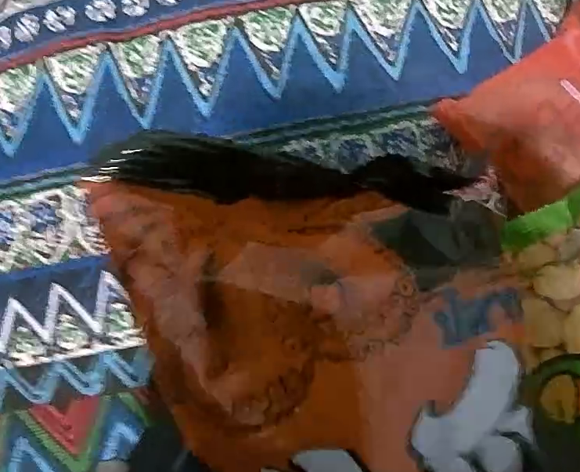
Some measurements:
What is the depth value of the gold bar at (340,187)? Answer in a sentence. I don't see a gold bar.
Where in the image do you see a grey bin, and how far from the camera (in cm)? This image doesn't seem to have a grey bin in it.
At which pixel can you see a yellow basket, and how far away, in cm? I can't answer that: there isn't a yellow basket in the photo.
